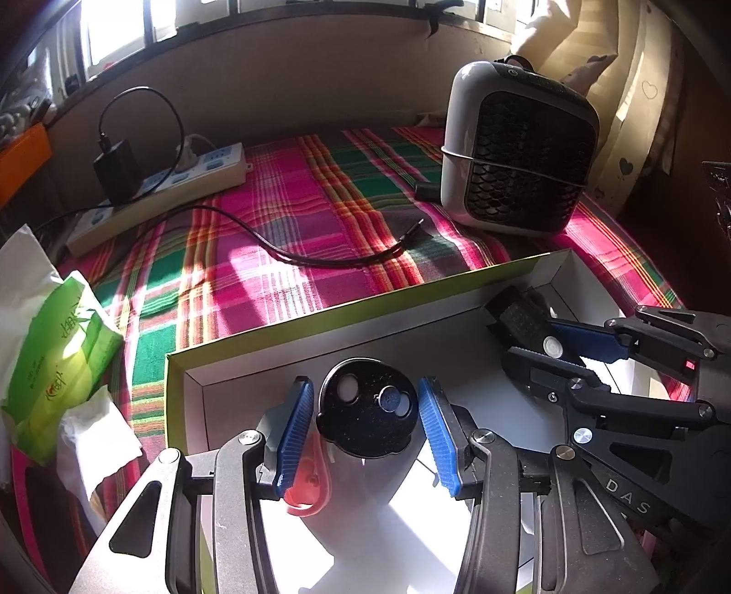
Q1. If I'm looking through this camera, how far away is the round black disc-shaped gadget located at x=368, y=408? [centimeters] Number only.
A1. 10.9

Q2. Compute the depth of the spot at pixel x=394, y=485 in camera coordinates. [centimeters] Number only.
A2. 10.5

Q3. depth from camera for the spot at pixel x=395, y=548
[centimeters] Number only.
A3. 8.8

Q4. depth from camera for the spot at pixel x=381, y=310
[centimeters] Number only.
A4. 12.9

Q5. How far is the round black disc-shaped gadget located at x=368, y=408 located from the spot at pixel x=381, y=310? [centimeters] Number only.
A5. 4.5

Q6. I want to know how far the spot at pixel x=243, y=464 is from the camera. [centimeters] Number only.
A6. 6.5

Q7. Range to the spot at pixel x=273, y=420? [centimeters] Number only.
A7. 8.7

